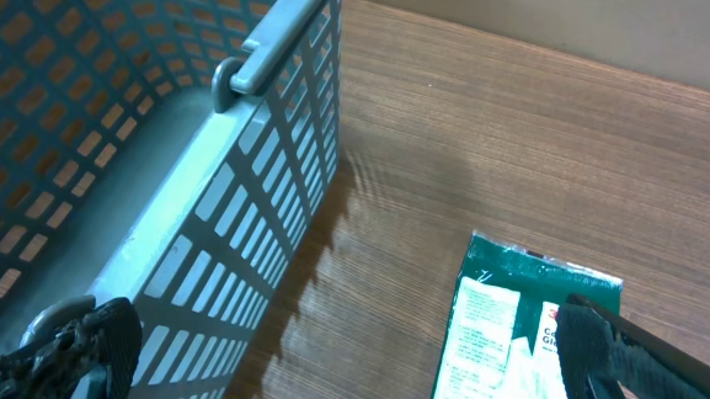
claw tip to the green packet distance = 0.309m
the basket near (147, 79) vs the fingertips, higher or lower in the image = higher
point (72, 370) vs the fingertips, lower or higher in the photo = lower
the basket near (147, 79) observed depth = 0.443m
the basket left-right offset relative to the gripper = 0.227m left
